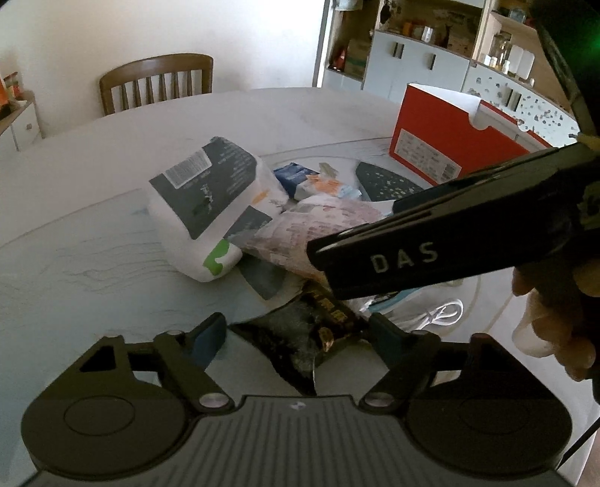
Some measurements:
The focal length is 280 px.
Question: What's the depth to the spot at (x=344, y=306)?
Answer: 153 millimeters

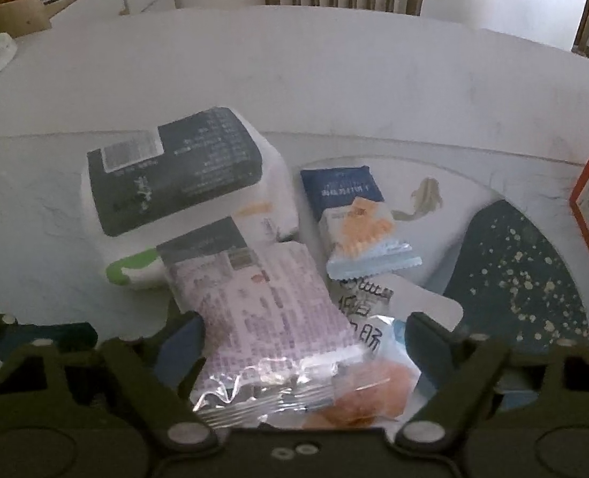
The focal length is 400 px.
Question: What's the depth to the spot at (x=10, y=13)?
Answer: 496 millimeters

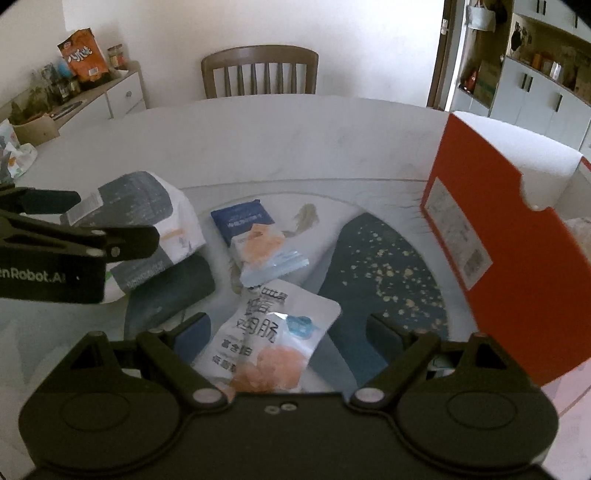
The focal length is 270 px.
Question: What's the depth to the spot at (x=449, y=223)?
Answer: 208 millimeters

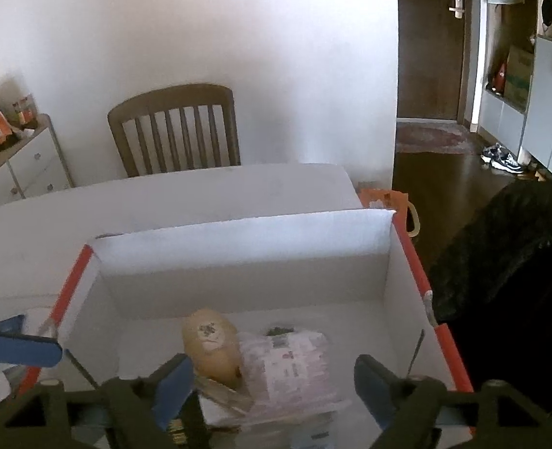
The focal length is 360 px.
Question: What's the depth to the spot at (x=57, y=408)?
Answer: 67 millimeters

